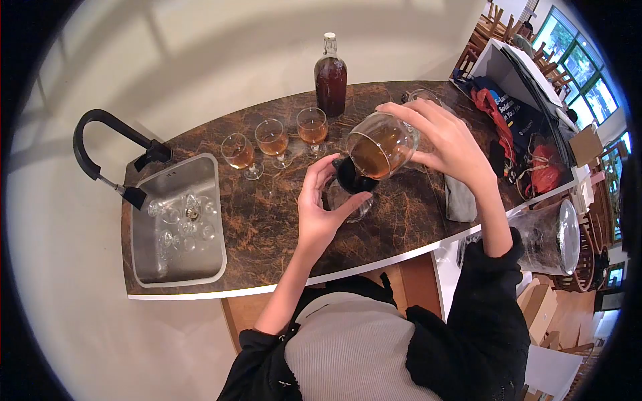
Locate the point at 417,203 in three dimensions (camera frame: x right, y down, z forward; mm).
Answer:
(277, -2, 549)

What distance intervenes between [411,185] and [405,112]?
40.4 cm

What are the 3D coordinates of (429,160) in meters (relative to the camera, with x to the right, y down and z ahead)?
(0.145, -0.059, 0.243)

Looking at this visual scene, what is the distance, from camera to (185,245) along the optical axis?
716 mm

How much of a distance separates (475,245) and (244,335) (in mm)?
503

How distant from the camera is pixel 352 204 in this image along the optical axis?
10.78 inches

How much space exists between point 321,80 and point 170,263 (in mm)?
927

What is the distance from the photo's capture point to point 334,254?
52.7 centimetres

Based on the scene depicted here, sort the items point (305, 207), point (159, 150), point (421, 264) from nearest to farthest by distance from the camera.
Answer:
point (305, 207) → point (159, 150) → point (421, 264)

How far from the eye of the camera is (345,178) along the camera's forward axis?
0.301 metres

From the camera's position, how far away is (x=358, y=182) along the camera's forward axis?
307 millimetres

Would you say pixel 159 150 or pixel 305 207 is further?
pixel 159 150

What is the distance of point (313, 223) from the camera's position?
0.907 feet

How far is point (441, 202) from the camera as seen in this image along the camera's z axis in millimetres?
546

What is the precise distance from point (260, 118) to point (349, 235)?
19.02 inches

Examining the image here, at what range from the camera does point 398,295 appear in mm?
1299

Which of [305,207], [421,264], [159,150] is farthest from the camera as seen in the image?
[421,264]

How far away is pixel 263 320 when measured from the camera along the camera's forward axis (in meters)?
0.322

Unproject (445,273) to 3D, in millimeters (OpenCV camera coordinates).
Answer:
(539, 302, 733)

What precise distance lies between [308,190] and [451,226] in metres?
0.488

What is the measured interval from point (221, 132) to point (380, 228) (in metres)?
0.613
